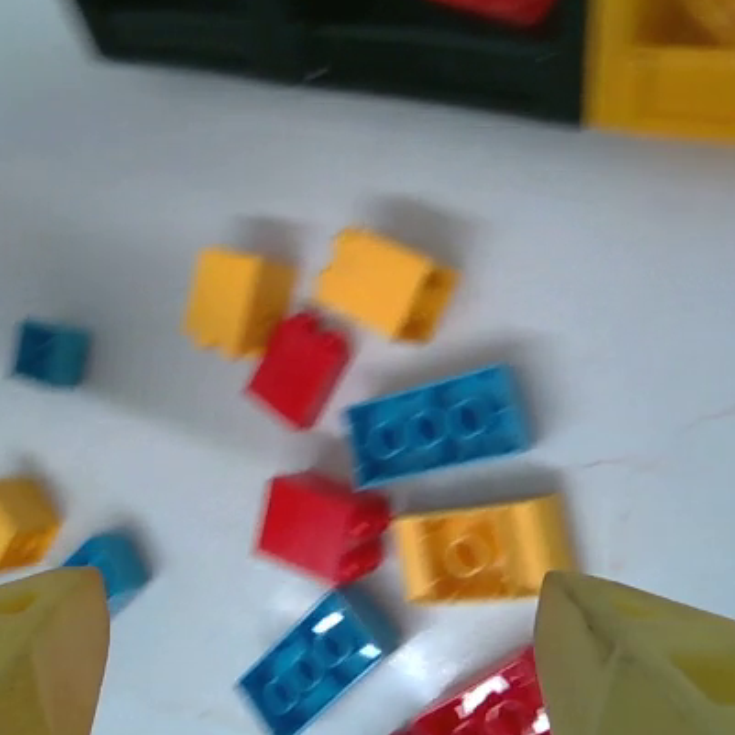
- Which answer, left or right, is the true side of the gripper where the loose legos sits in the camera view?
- Right
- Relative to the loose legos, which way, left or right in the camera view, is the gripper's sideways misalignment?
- Left
